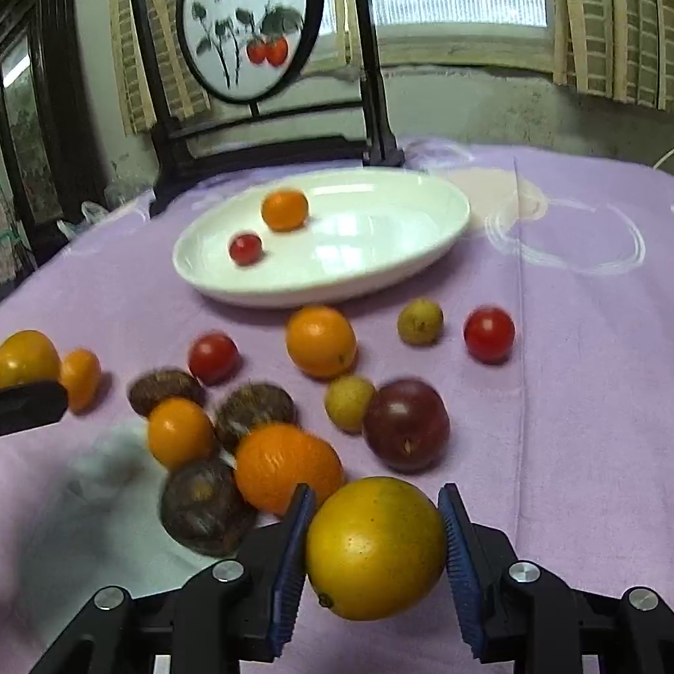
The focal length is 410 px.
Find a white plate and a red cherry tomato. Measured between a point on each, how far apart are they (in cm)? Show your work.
White plate: at (377, 226), depth ~ 34.8 cm
Red cherry tomato: at (487, 330), depth ~ 21.4 cm
Gap across the image ~ 13.1 cm
Depth gap = 34.8 - 21.4 = 13.4 cm
Distance = sqrt(gap across the image**2 + depth gap**2) = sqrt(13.1**2 + 13.4**2) = 18.7 cm
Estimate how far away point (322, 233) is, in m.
0.35
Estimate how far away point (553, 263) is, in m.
0.28
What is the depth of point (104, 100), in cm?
99.8
